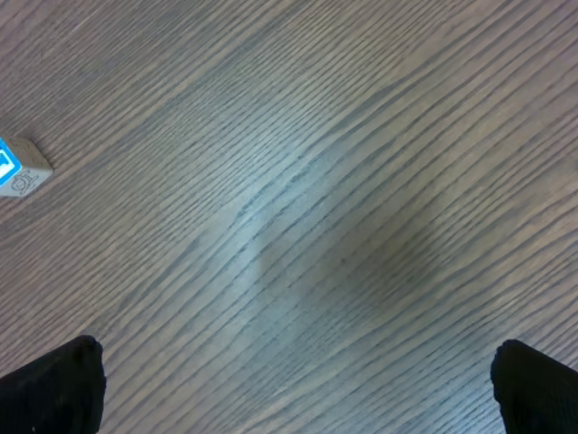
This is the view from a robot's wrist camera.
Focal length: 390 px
How far left or right should I steer the arm to line up with the blue-faced cube at pixel (6, 164)?
(A) right: 7.7 inches (B) left: 7.7 inches
(B)
Is the blue-faced cube at pixel (6, 164) still farther away than 4 inches along the line the tool tip is pointing?
(A) Yes (B) No
(A)
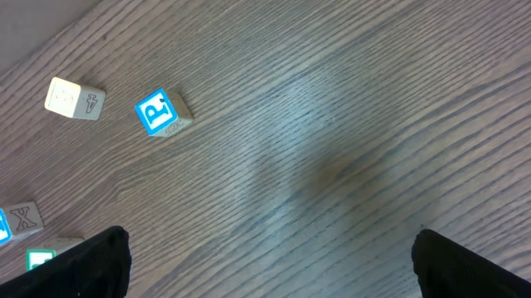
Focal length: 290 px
How far left or right should I steer the arm to line up with the cube at pixel (74, 100)?
(A) right: 7.0 inches (B) left: 7.0 inches
(B)
Is the cube at pixel (74, 100) still farther away than 4 inches along the line the tool tip is pointing?
(A) Yes (B) No
(A)
